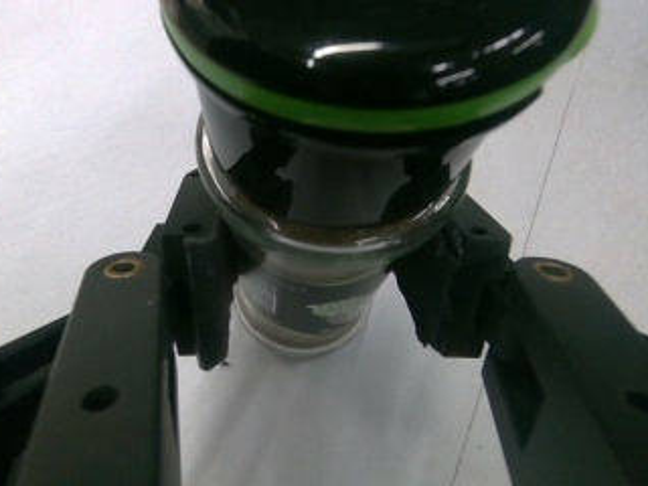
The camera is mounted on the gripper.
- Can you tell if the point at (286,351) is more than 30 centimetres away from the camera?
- No.
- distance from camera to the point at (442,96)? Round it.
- 4 centimetres.
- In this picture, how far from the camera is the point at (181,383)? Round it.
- 12 centimetres.
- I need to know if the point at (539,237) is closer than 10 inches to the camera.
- Yes.
